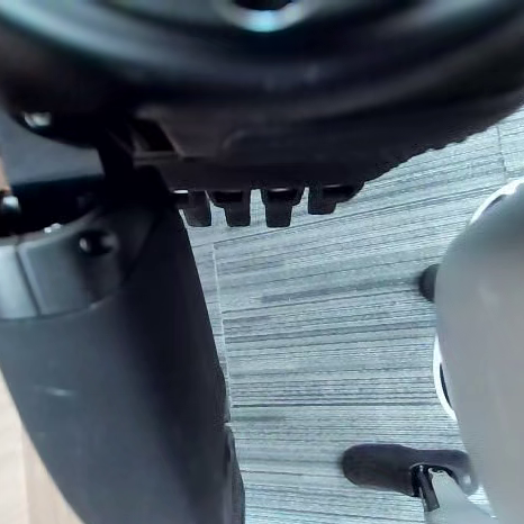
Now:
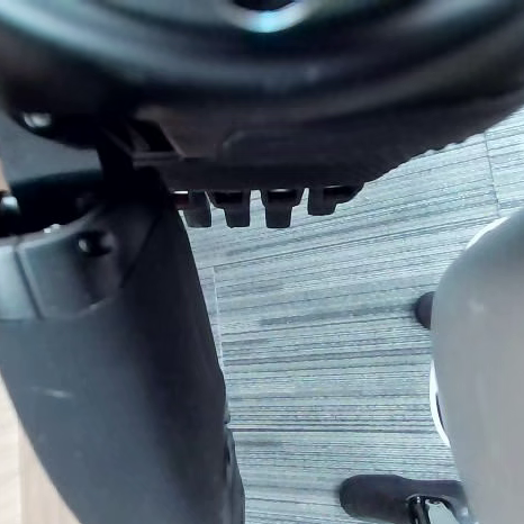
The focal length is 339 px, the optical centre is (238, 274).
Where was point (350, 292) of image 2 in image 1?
[353, 267]
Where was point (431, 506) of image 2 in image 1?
[434, 475]
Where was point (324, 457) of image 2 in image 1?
[327, 430]
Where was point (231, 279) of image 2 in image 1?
[231, 255]
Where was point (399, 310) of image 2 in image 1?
[403, 284]
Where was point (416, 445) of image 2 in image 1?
[419, 417]
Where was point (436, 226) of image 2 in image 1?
[442, 196]
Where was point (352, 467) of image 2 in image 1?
[355, 439]
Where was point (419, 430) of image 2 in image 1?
[422, 401]
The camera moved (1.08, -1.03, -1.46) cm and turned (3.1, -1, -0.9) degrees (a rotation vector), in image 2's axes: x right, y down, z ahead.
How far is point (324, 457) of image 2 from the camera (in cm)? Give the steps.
In image 1: (327, 430)
Lens distortion: small
With the camera's turn undone = (327, 430) rotated by (-3.1, 1, 0.9) degrees = (333, 455)
Disparity in x = 333 − 324 = 9 px, too small to triangulate
Estimated depth ≈ 57.1 cm
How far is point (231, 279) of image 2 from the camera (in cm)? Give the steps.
In image 1: (231, 255)
Lens distortion: small
With the camera's turn undone = (231, 255) rotated by (-3.1, 1, 0.9) degrees = (237, 273)
Disparity in x = 237 − 231 = 6 px, too small to triangulate
Estimated depth ≈ 65.8 cm
